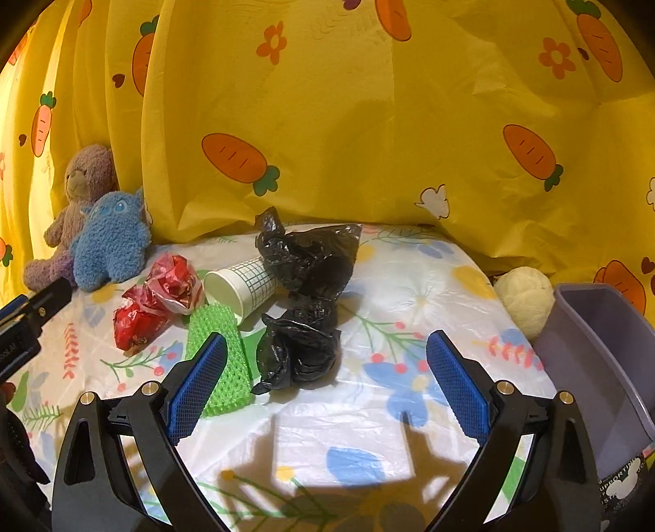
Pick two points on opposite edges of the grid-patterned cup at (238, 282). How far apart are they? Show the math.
True span ≈ 5.6 cm
Opposite edges: (225, 268), (259, 306)
Apparent span = √((259 − 225)² + (306 − 268)²) = 51 px
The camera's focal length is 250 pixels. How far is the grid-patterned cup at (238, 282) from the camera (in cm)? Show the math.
Distance = focal length × true span ÷ apparent span = 250 × 5.6 ÷ 51 = 27.5 cm
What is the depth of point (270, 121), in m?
0.38
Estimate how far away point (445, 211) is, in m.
0.36
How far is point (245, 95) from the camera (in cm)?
35.4
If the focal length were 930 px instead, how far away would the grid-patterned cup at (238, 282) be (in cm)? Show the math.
Distance = focal length × true span ÷ apparent span = 930 × 5.6 ÷ 51 = 102.1 cm
